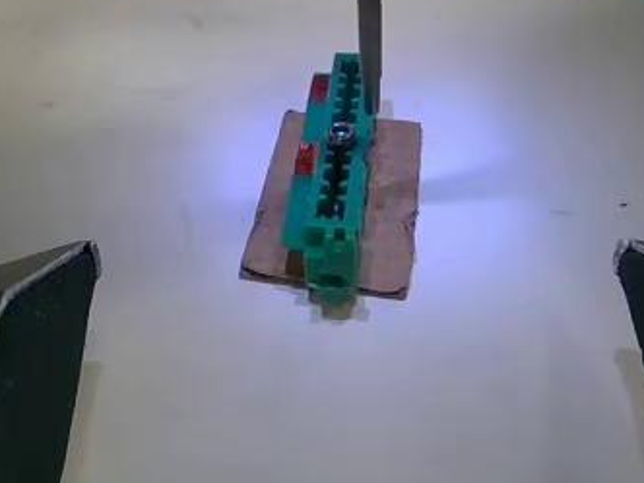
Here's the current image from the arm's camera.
Which is further into the scene, the spot at <49, 322> or the spot at <319, 59>?

The spot at <319, 59>.

I want to know how far the spot at <536, 103> is from the spot at <350, 59>. Use cm.

3.9 centimeters.

what is distance of the spot at <536, 103> to the camera
Use cm.

14.8 centimeters.

Looking from the camera, how much further away is the spot at <613, 14> than the spot at <243, 367> (cm)?

5.5 centimeters.

Which one is farther, camera-wise: the spot at <350, 59> or the spot at <68, 472>?

The spot at <350, 59>.

